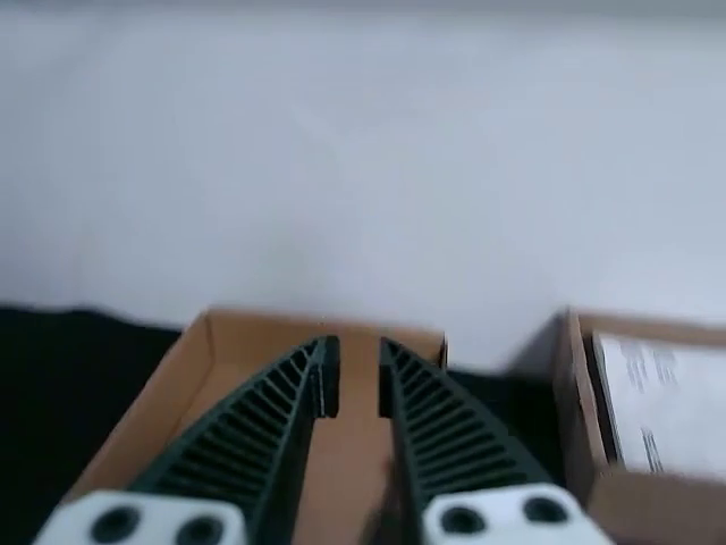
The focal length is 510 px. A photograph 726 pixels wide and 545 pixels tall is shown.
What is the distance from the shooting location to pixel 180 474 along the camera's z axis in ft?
0.279

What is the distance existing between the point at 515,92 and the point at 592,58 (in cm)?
4.0

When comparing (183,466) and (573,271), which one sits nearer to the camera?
(183,466)

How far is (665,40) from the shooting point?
0.253 metres

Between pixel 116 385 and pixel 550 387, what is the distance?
30.2 centimetres

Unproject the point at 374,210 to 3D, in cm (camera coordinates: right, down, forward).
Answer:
(1.1, -3.5, 32.9)

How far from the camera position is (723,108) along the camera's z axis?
0.859ft

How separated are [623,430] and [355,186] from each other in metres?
0.203

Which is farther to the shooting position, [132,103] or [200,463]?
[132,103]

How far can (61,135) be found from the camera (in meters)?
0.345

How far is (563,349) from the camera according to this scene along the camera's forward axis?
0.329 m

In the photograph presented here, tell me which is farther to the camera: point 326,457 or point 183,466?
point 326,457

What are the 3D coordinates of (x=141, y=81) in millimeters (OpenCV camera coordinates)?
(-133, -114, 319)

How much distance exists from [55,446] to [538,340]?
12.44 inches

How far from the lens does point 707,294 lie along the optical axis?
313mm

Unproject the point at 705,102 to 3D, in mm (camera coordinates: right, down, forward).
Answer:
(177, -83, 263)

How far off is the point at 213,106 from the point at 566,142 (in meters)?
0.209

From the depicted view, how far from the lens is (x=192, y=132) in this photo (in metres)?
0.328

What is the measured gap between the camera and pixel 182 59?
309 millimetres

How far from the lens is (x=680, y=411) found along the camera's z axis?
0.290 metres
